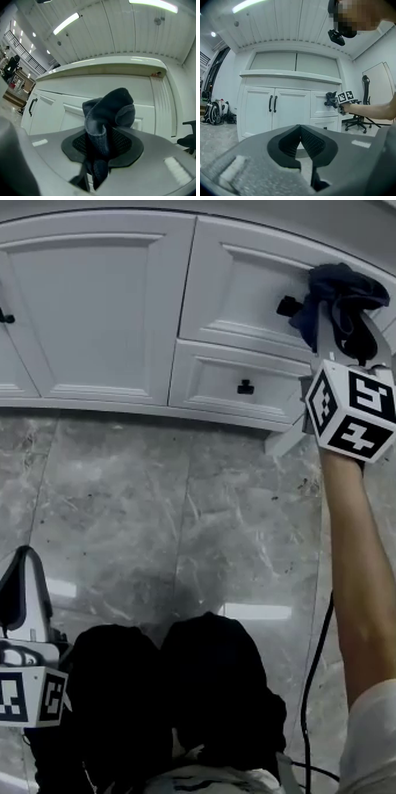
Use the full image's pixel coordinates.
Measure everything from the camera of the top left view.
Q1. I need the actual distance from pixel (137, 76) to the cloth at (108, 119), not the on-screen one. Round it.
A1. 14 cm

Q2. Answer this for the image: pixel (129, 54) closer to the camera than the cloth at (108, 119)? Reply YES or NO.
A2. NO

Q3. Depth estimate for pixel (144, 99), please. Round it.
A3. 10 cm

Q4. what depth is pixel (113, 64) at
Round it.
A4. 14 cm

Q5. How far does the camera sit from pixel (128, 46)? Round it.
A5. 133 cm

Q6. Along the viewing direction, how far away is pixel (61, 111)? Round it.
A6. 16 cm

Q7. For this image, determine the depth of pixel (137, 76). Round it.
A7. 13 cm

Q8. what depth is pixel (79, 93) at
Round it.
A8. 17 cm

